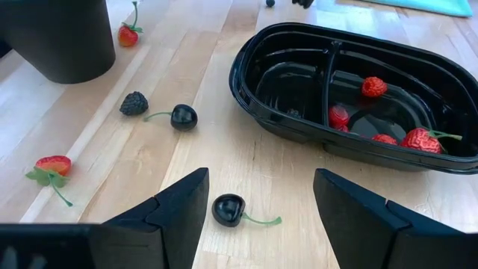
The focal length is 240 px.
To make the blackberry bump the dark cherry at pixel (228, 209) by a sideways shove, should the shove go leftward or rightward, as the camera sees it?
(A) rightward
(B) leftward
(A) rightward

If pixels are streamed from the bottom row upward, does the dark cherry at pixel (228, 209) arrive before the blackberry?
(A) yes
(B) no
(A) yes

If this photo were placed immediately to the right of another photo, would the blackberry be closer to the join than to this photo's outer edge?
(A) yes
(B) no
(A) yes

